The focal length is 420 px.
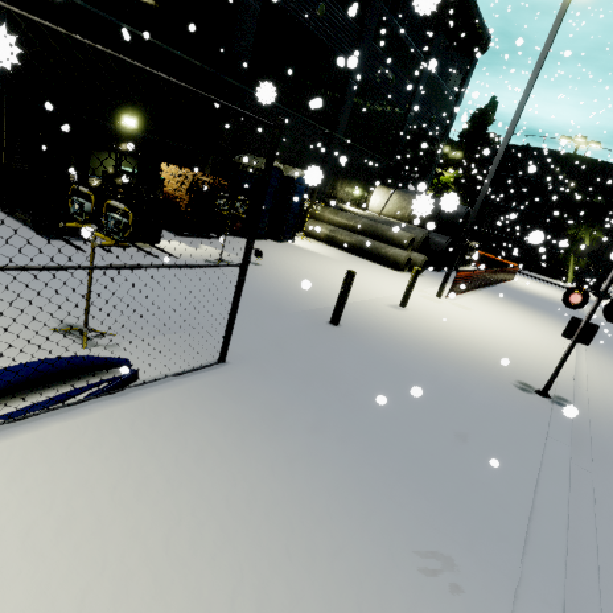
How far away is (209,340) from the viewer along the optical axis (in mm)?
6307

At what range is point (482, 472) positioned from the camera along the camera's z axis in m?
5.03

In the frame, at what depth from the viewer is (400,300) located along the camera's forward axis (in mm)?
12672

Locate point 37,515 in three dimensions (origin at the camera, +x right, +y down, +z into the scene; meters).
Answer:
(-1.86, 1.44, 2.66)

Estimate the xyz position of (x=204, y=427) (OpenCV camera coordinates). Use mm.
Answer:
(-1061, 1256, 4180)

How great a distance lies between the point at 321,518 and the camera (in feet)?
11.4

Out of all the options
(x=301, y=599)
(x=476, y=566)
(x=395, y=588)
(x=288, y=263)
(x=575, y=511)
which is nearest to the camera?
(x=301, y=599)

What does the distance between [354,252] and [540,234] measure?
52.2ft

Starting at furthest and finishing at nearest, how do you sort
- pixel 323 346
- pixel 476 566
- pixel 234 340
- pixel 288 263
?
pixel 288 263 > pixel 323 346 > pixel 234 340 > pixel 476 566

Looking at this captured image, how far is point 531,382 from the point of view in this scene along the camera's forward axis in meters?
9.22

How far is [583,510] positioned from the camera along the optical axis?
5250 mm

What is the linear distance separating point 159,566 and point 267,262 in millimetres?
11710

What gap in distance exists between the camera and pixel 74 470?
10.3 feet

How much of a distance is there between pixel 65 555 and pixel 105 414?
161 centimetres

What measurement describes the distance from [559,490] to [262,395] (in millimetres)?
3768

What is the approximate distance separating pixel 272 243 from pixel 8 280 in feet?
38.8

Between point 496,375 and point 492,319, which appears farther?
point 492,319

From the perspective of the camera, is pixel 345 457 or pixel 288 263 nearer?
pixel 345 457

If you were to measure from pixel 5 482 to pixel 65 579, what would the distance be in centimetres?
98

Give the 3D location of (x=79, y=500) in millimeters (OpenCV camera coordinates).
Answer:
(-1678, 1433, 2882)

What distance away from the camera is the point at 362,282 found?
15442 mm

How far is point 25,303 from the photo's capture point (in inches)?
236

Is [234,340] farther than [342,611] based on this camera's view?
Yes
